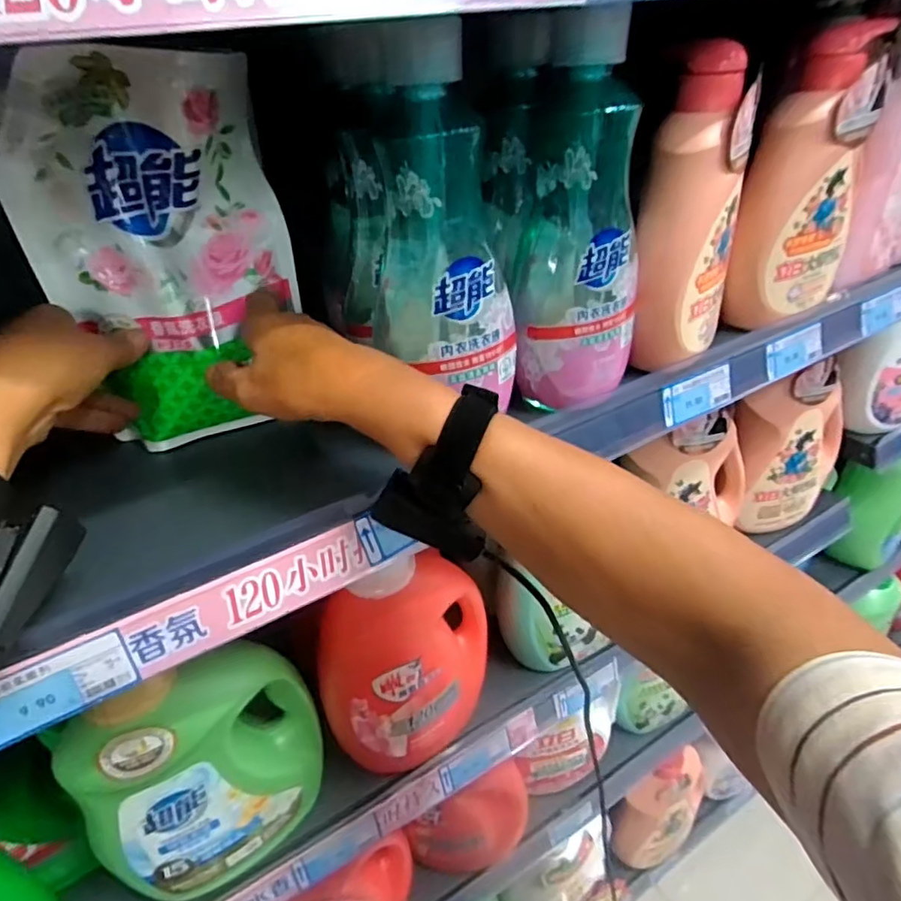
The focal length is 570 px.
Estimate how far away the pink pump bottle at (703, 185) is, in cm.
44.8
